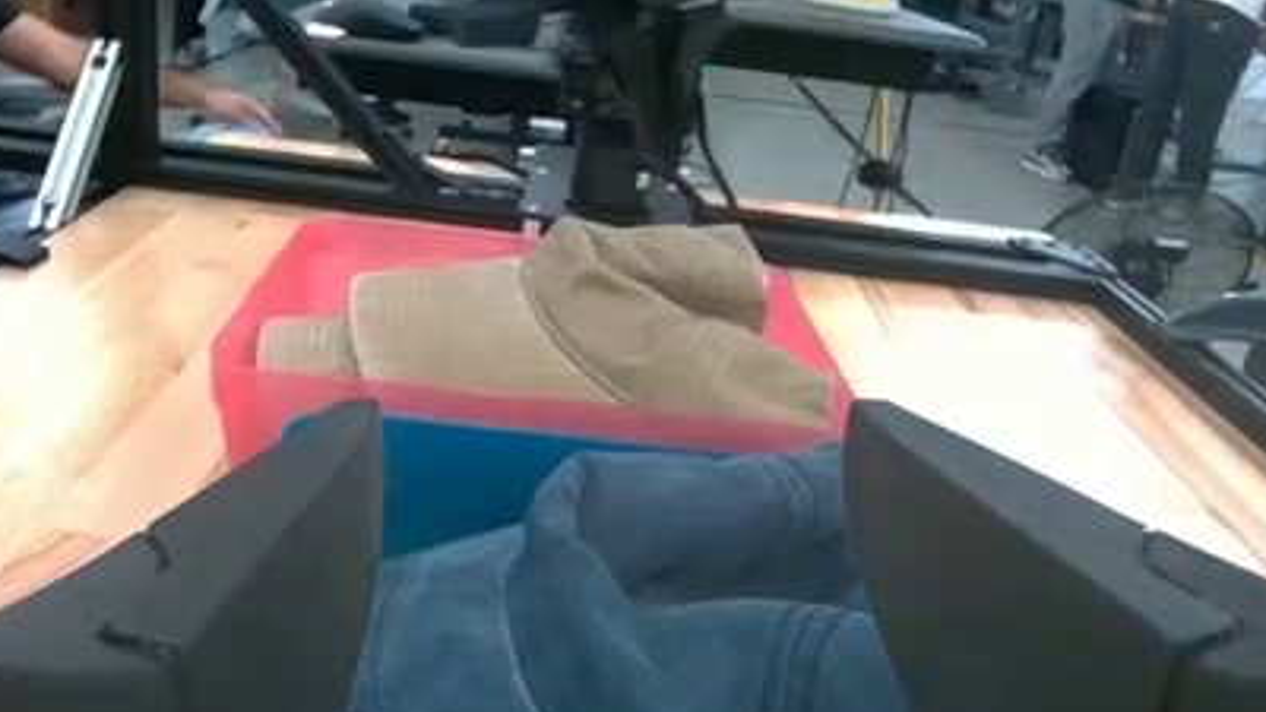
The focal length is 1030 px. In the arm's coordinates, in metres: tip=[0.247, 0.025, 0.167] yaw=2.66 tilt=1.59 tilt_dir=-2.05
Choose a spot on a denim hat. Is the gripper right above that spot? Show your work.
Denim hat: at (599, 647)
Going straight down, the gripper lands: below the picture
Error right in the picture: about 0.017 m
Error up in the picture: about 0.097 m
Picture right, in the arm's axes = (cos(yaw), sin(yaw)) = (cos(2.66), sin(2.66)) = (-0.886, 0.463)
Picture up, in the arm's axes = (-sin(yaw), cos(yaw)) = (-0.463, -0.886)
Move = error right * picture right + error up * picture up = 0.017 * (-0.886, 0.463) + 0.097 * (-0.463, -0.886) = (-0.060, -0.078) m
New position = tip + move = (0.247, 0.025) + (-0.060, -0.078) = (0.187, -0.053) m
Distance to move = sqrt((-0.060)^2 + (-0.078)^2) = 0.098 m
Lined up (within 0.02 m)? 0.098 >= 0.02, so no
